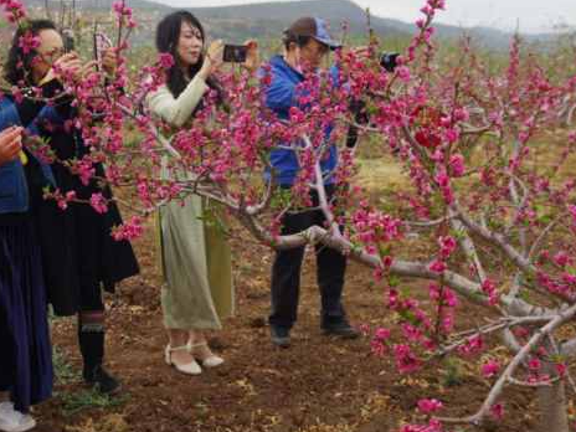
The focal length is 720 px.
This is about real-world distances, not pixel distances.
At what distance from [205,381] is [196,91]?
149 centimetres

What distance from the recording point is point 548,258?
307cm

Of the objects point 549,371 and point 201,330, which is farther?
point 201,330

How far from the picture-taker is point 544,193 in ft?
11.6

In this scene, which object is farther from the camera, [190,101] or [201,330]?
[201,330]

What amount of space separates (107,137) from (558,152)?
9.15 metres

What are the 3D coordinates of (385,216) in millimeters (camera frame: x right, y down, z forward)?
(315, 0, 2361)

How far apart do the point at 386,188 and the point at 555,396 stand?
19.3ft

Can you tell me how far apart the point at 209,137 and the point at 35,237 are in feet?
2.92

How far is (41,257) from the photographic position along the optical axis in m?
3.16

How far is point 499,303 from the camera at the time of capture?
2.64 m

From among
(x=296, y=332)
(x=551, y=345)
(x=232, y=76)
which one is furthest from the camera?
(x=296, y=332)

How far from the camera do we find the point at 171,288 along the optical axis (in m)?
3.71

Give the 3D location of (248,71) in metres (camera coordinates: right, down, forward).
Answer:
(-0.20, -0.74, 3.65)

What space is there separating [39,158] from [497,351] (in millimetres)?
2720

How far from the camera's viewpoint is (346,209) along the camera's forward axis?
4052 millimetres

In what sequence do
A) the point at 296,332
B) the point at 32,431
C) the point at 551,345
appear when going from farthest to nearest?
the point at 296,332 > the point at 32,431 > the point at 551,345

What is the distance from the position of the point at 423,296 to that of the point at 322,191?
2085mm

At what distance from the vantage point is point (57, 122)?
10.4ft

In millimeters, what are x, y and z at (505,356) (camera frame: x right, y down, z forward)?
(1206, 778, 4126)

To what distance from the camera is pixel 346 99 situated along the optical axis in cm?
338

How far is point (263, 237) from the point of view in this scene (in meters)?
2.92
